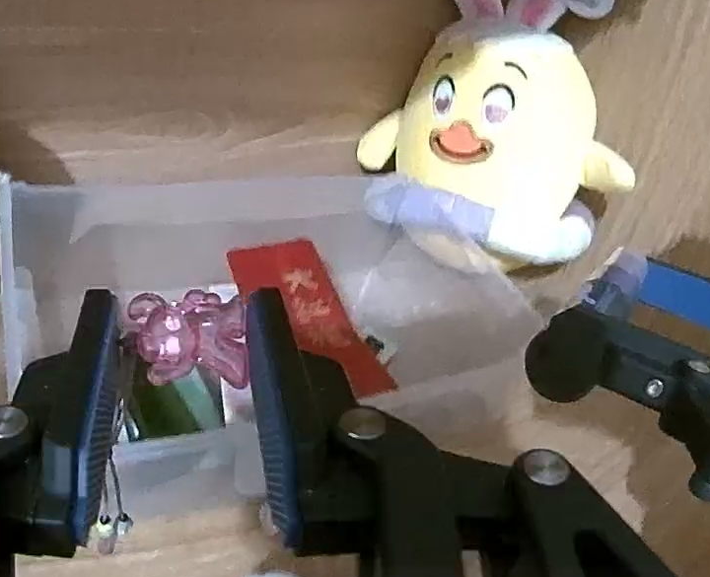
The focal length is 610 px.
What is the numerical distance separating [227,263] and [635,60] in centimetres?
33.4

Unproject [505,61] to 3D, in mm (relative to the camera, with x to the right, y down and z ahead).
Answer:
(107, -144, 381)

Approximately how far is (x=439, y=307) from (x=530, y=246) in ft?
0.228

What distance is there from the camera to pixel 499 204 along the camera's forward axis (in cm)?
39.1

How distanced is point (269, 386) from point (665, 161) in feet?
1.348

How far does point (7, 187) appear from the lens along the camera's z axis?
0.263 metres

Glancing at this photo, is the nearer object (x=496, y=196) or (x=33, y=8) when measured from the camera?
(x=33, y=8)

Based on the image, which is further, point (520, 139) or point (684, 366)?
point (520, 139)

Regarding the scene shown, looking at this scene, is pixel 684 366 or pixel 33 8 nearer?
pixel 684 366

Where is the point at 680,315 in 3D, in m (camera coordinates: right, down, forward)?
(0.143, 0.019, 0.236)

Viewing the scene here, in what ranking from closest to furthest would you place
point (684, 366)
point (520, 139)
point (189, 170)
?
point (684, 366), point (520, 139), point (189, 170)

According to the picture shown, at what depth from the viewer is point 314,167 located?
48.4 centimetres

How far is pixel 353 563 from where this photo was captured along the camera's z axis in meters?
0.267

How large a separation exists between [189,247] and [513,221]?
20.2cm

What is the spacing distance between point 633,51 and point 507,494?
0.425m

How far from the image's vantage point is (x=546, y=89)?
0.379 metres

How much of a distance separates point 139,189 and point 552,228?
0.261 metres

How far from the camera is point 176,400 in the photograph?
0.838 ft

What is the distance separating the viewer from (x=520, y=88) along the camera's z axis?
37.7cm

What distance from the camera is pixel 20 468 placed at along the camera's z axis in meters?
0.070

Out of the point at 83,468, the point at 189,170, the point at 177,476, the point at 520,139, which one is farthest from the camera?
the point at 189,170

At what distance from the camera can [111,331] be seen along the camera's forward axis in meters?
0.103

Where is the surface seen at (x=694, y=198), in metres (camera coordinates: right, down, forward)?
(0.253, -0.048, 0.392)
